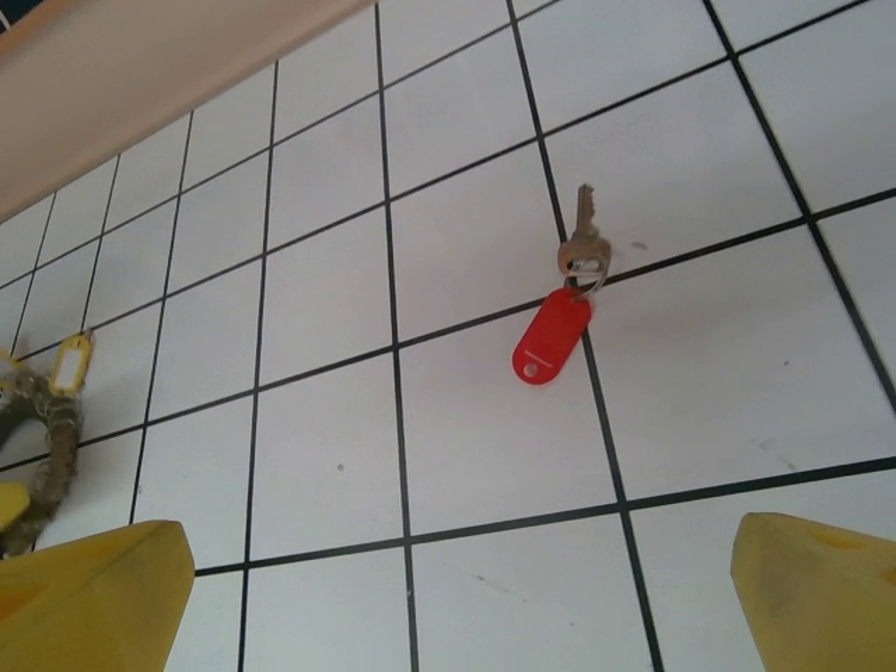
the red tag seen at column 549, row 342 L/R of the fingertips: Right
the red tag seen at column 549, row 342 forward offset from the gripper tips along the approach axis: 0.16 m
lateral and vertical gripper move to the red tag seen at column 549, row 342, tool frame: 0.04 m to the right, 0.04 m down
